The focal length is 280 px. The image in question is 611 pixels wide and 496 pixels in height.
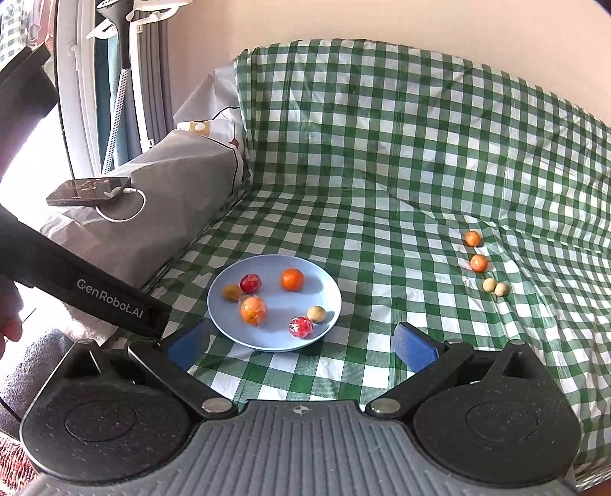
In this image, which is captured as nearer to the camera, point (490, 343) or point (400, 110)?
point (490, 343)

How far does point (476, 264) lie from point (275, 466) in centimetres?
58.4

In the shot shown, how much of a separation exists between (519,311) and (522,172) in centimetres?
41.8

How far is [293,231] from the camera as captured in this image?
60.0cm

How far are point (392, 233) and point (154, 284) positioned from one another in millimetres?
486

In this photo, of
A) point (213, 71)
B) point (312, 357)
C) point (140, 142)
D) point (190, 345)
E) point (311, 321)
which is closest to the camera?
point (190, 345)

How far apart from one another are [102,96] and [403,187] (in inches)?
40.22

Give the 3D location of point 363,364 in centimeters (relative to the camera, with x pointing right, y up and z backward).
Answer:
(7.9, -14.3, -35.0)

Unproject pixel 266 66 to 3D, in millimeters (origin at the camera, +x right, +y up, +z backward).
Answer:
(-101, 523, -658)

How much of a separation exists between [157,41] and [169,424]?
118.9cm

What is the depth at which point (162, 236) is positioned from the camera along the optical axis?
435 mm

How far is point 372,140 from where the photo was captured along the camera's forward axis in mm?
674

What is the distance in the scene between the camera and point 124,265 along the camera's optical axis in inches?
13.73

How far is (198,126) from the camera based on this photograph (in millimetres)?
692

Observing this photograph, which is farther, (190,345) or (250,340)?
(250,340)

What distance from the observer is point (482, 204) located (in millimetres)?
650

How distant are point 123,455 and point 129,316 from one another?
0.109 metres

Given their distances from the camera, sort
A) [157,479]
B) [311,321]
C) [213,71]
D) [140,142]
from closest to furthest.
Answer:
[157,479] < [311,321] < [213,71] < [140,142]

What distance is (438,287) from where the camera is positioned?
0.475m

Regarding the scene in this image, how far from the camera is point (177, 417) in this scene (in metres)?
0.050

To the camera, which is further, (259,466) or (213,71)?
(213,71)

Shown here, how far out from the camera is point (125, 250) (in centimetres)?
35.3

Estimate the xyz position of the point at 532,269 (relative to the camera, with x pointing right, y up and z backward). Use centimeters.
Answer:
(53.6, -3.2, -50.6)
